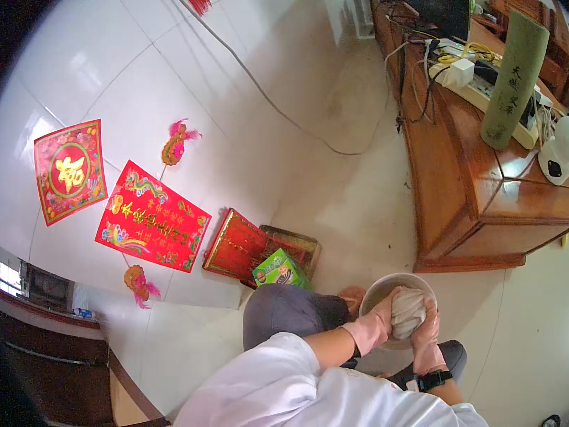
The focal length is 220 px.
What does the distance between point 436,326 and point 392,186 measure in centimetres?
60.3

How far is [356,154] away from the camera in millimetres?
853

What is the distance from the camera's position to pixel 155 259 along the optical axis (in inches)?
18.47

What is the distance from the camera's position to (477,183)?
0.21m

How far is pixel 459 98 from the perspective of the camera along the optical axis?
272mm

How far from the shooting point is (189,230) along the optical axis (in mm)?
560

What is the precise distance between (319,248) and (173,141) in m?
0.58

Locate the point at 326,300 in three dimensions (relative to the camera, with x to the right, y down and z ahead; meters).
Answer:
(0.110, 0.233, 0.545)

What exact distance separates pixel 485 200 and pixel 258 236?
2.343 ft

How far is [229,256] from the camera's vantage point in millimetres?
700

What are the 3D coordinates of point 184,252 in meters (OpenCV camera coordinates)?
(-0.281, 0.106, 0.557)

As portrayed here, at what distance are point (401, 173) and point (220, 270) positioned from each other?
800 millimetres

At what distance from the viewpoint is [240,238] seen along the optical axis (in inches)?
28.73

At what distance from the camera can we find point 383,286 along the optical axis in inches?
19.30

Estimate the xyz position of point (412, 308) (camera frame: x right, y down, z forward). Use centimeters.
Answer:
(26.7, 20.1, 36.9)

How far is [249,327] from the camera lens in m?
0.35

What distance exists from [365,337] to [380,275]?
0.39 m
